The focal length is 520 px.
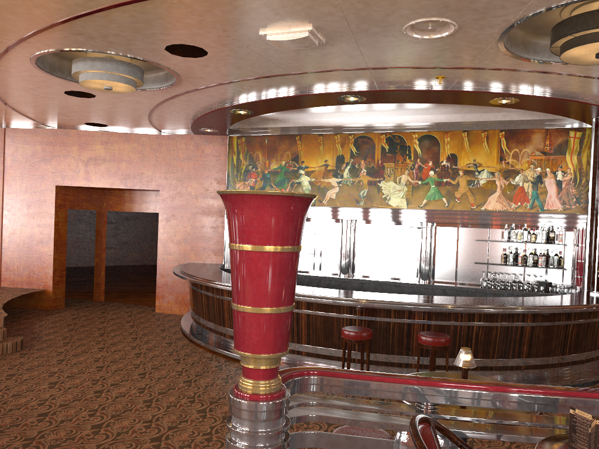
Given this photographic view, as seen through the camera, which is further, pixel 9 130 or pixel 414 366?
pixel 9 130

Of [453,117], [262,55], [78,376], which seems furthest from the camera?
[453,117]

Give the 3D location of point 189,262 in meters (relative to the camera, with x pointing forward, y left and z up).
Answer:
(10.08, 2.14, -0.60)

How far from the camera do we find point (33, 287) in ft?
33.6

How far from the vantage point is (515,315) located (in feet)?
20.3

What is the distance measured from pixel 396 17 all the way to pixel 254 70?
6.83ft

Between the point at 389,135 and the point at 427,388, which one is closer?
the point at 427,388

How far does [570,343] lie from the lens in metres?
6.54

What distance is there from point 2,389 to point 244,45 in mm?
4422

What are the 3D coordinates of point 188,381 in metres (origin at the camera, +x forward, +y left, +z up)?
(6.08, 1.30, -1.76)

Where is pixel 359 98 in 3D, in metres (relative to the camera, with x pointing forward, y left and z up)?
(6.67, -0.77, 1.71)

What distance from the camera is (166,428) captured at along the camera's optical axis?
4.70m

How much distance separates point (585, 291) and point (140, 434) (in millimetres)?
6650

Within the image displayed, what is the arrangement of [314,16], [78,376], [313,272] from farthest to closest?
[313,272] > [78,376] > [314,16]

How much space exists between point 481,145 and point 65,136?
7752mm

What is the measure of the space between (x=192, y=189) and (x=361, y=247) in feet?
11.3

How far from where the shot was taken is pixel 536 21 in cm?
468

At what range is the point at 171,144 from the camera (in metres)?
10.3

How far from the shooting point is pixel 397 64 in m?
5.42

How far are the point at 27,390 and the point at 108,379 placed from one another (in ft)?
2.77

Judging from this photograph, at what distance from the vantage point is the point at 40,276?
1021 centimetres

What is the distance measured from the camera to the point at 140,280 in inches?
625

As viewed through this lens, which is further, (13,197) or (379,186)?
(13,197)
